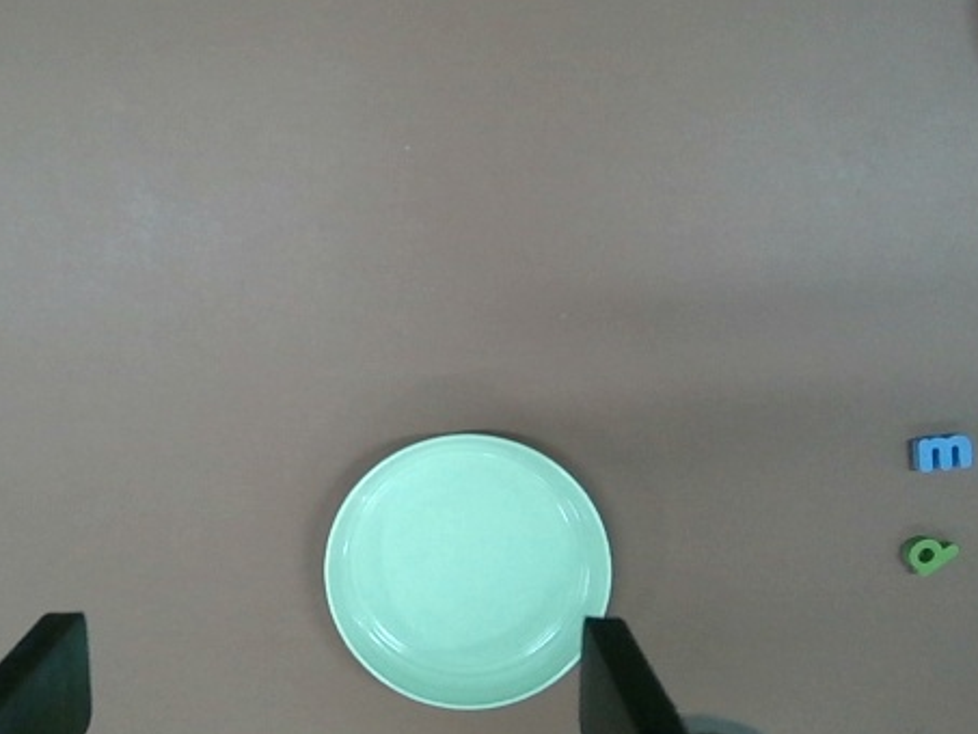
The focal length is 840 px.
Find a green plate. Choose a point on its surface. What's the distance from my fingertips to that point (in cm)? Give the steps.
Where the fingertips would meet: at (334, 664), depth ≈ 16.4 cm
Green plate: at (469, 549), depth ≈ 60.4 cm
Forward = object depth − fingertip depth = 60.4 − 16.4 = 44.0 cm
Right of the fingertips ≈ 7.0 cm
Down from the fingertips ≈ 8.3 cm
Total distance = √(forward² + right² + down²) = √(44.0² + 7.0² + 8.3²) = 45.3 cm
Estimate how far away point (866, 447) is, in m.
0.59
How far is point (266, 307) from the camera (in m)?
0.60
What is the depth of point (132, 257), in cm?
59.6
